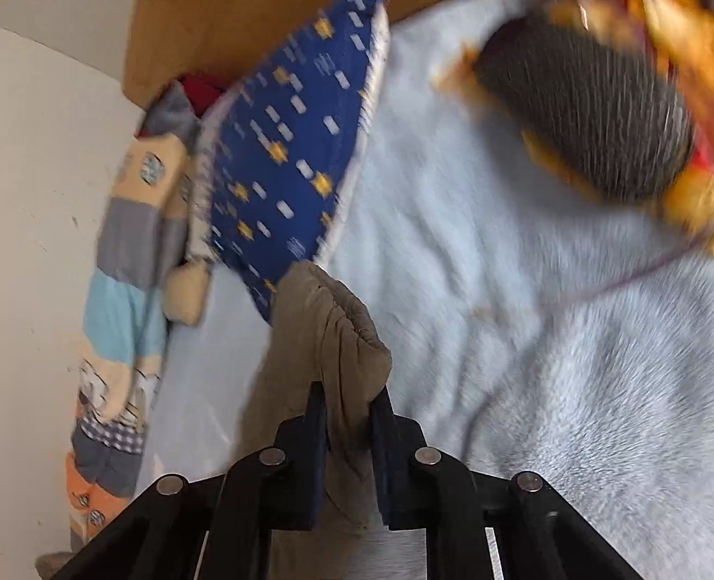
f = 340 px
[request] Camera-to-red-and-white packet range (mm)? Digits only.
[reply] no red-and-white packet in this image
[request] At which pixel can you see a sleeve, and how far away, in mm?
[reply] x=335, y=331, 120 millimetres
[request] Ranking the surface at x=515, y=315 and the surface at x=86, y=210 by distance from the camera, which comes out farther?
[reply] surface at x=86, y=210
